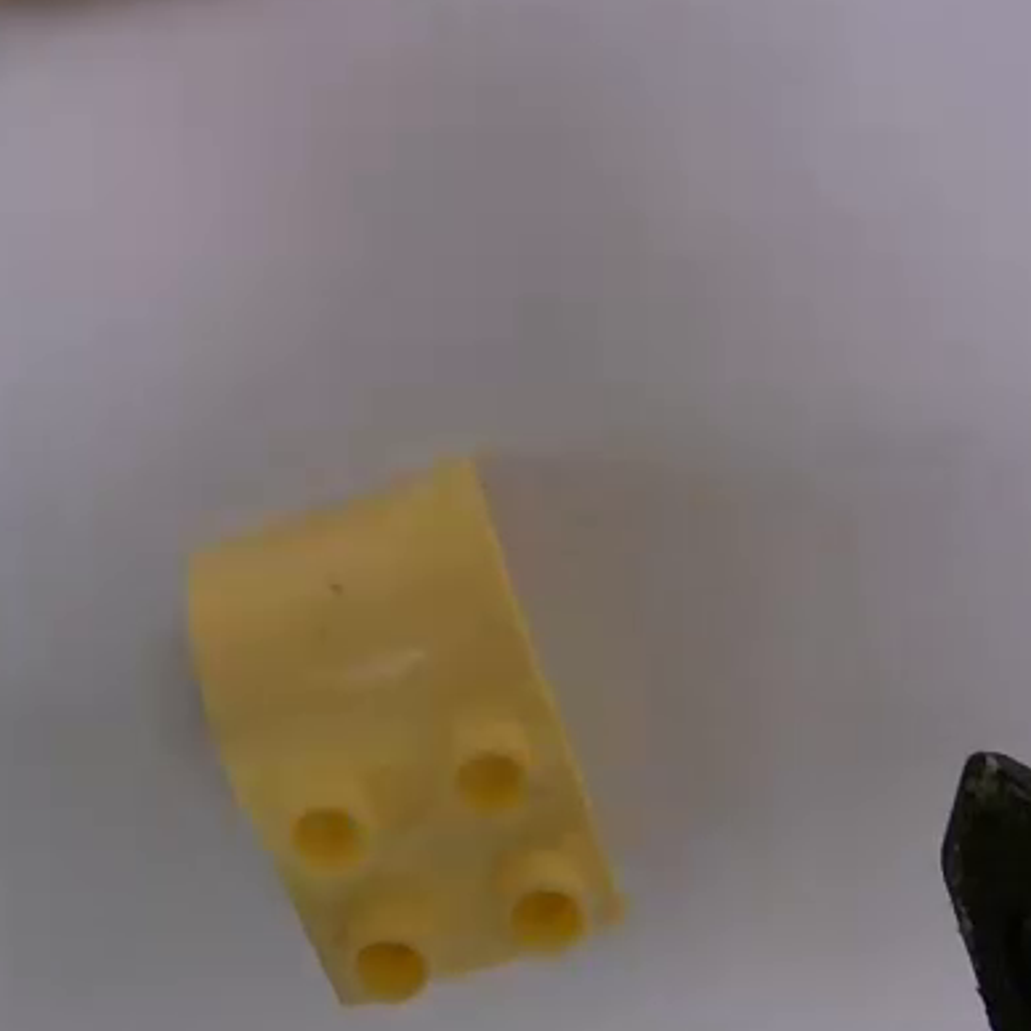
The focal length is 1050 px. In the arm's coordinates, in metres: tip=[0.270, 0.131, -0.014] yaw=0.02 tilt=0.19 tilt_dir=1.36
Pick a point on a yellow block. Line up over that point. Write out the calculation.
Yellow block: pixel (407, 745)
Spot straight below the gripper: (442, 806)
Error right in the image ≈ -0.003 m
Error up in the image ≈ 0.006 m
Image right, in the arm's axes = (cos(yaw), sin(yaw)) = (cos(0.02), sin(0.02)) = (1.000, 0.020)
Image up, in the arm's axes = (-sin(yaw), cos(yaw)) = (-0.020, 1.000)
Move = error right × image right + error up × image up = -0.003 × (1.000, 0.020) + 0.006 × (-0.020, 1.000) = (-0.003, 0.006) m
Target = tip + move = (0.270, 0.131) + (-0.003, 0.006) = (0.267, 0.137) m
Distance to move = √((-0.003)² + 0.006²) = 0.007 m
Lined up before the move (within 0.02 m)? 0.007 < 0.02, so yes
